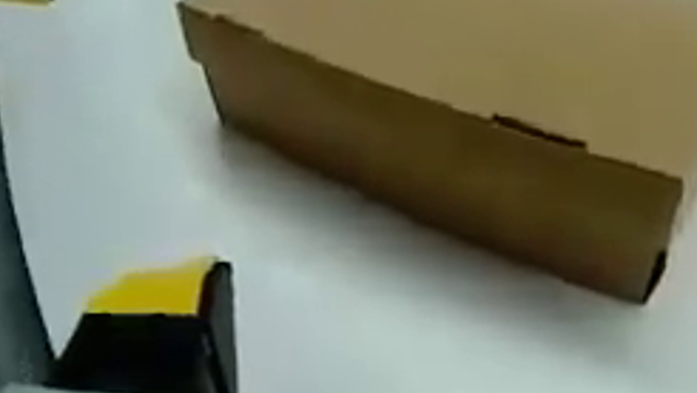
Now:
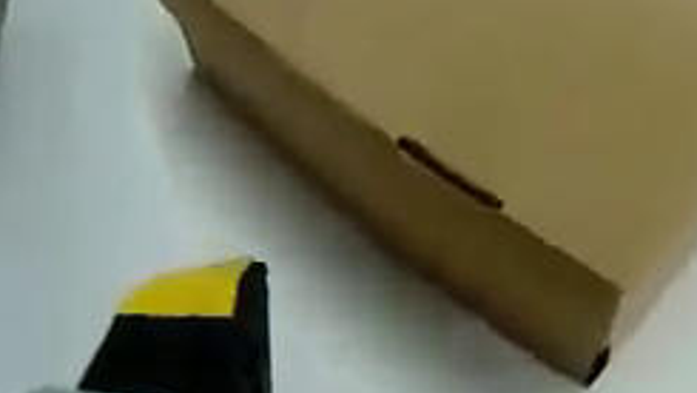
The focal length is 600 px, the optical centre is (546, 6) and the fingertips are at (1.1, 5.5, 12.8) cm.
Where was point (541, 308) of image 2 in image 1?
[605, 232]
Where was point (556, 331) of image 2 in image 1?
[612, 260]
